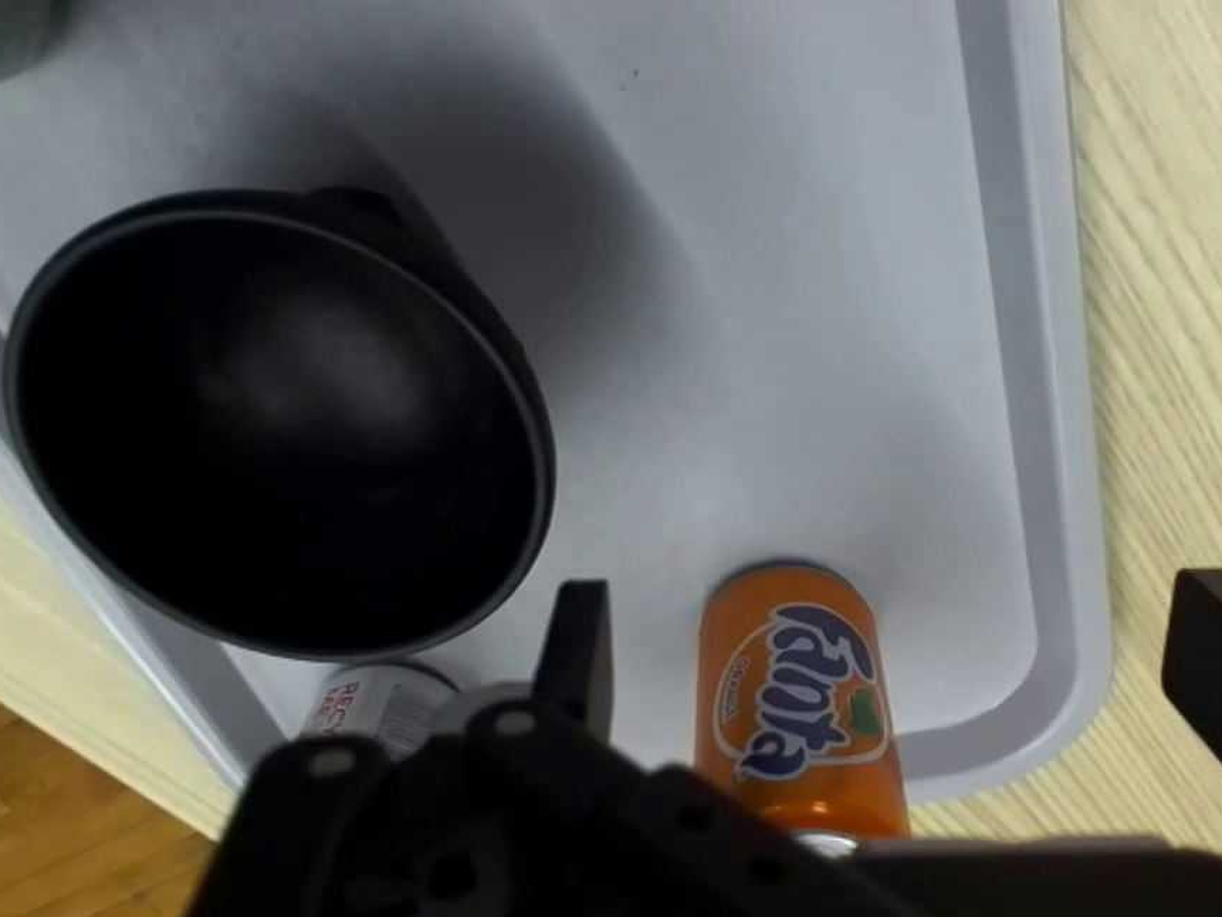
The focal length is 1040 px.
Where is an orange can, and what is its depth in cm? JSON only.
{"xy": [795, 726], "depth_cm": 26.5}
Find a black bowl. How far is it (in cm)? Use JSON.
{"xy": [284, 435], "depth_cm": 28.2}
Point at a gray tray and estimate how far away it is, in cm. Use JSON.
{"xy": [738, 186], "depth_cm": 26.0}
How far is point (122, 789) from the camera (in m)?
1.489
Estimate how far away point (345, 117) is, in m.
0.254
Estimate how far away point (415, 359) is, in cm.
27.1
